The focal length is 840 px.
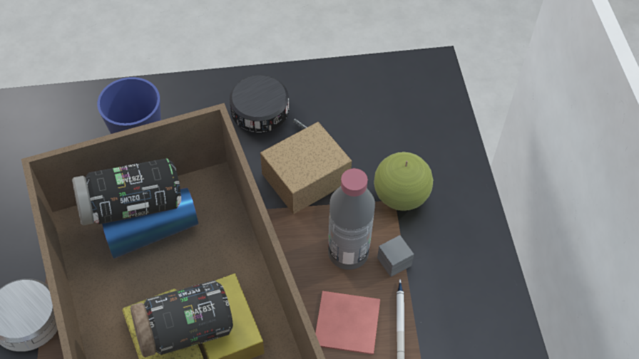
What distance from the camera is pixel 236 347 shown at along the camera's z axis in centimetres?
98.7

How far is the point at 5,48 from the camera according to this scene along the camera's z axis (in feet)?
8.215

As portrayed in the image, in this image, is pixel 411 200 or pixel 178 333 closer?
pixel 178 333

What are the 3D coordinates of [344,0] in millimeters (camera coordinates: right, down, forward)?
(77, -559, 2632)

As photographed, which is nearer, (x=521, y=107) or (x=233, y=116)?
(x=233, y=116)

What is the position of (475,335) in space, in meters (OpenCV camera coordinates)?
(0.193, 0.193, 1.043)

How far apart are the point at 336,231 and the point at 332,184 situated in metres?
0.131

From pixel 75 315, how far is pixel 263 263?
0.792 feet

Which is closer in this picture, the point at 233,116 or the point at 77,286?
the point at 77,286

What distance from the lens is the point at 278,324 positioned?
1045 millimetres

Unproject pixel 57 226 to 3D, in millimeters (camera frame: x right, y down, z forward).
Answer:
(-348, 63, 1119)

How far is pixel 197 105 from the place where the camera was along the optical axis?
1.242 meters

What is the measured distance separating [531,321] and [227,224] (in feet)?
1.348

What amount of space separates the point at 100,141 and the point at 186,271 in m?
0.197

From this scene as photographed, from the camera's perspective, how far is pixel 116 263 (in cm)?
109.0

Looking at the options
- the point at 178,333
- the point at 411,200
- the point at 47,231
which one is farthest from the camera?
the point at 411,200

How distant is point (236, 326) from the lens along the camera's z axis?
1.001 metres

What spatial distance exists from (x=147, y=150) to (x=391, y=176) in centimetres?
32.0

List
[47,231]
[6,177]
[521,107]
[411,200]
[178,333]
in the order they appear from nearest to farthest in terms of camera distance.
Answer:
[178,333] < [47,231] < [411,200] < [6,177] < [521,107]

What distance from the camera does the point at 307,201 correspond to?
1.133 meters

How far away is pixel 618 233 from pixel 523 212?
0.373 meters

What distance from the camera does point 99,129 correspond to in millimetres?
1214

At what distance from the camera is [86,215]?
0.994 meters
